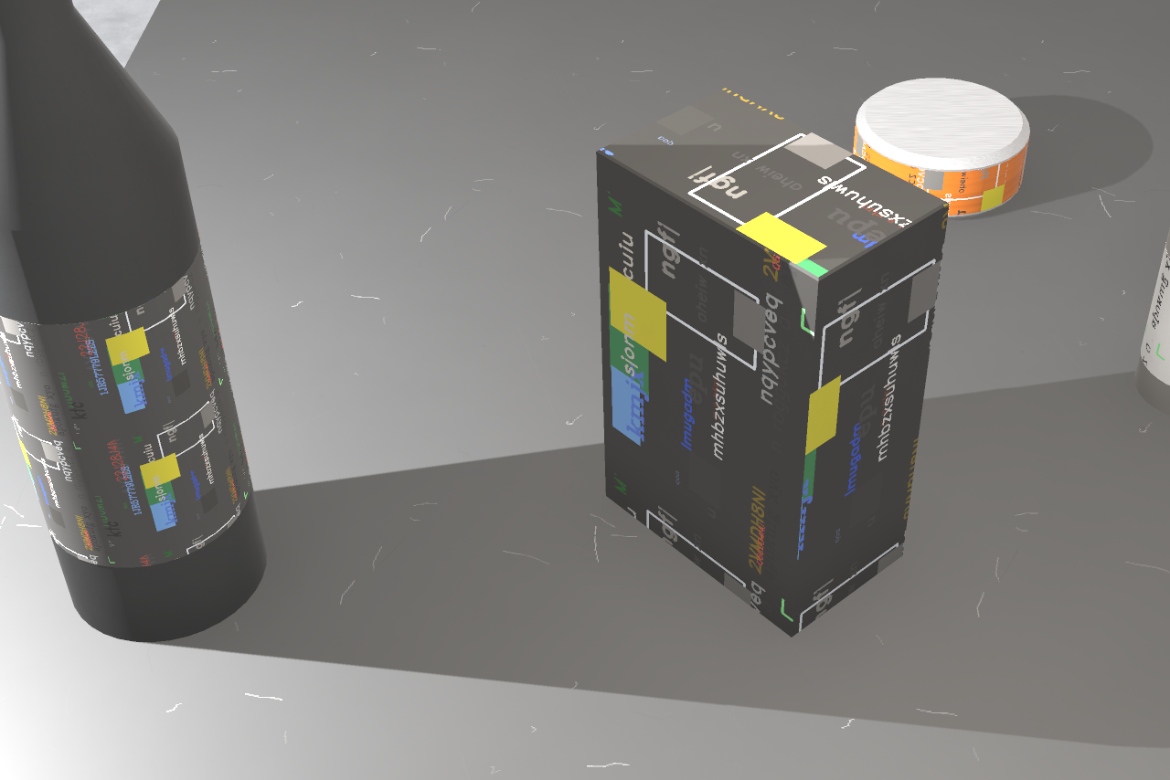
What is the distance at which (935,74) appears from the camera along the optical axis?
3.052ft

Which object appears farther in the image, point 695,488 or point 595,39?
point 595,39

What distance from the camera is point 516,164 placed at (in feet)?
2.857

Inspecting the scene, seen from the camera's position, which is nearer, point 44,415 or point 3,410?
point 44,415

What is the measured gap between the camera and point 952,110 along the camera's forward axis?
2.731 feet

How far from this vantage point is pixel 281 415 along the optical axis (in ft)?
2.370

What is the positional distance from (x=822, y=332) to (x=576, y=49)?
0.478 meters

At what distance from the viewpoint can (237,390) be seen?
736mm

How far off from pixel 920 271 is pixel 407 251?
0.330 metres

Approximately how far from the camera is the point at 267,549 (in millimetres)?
660

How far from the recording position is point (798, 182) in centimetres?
55.3

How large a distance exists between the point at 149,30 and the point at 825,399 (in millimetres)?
602

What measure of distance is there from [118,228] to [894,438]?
0.900 ft

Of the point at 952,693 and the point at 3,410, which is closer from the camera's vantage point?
the point at 952,693

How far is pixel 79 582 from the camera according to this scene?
614 millimetres

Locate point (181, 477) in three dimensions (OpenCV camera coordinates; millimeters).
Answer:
(-140, 30, 582)

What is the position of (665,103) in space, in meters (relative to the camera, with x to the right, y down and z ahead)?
(0.044, -0.157, 0.914)
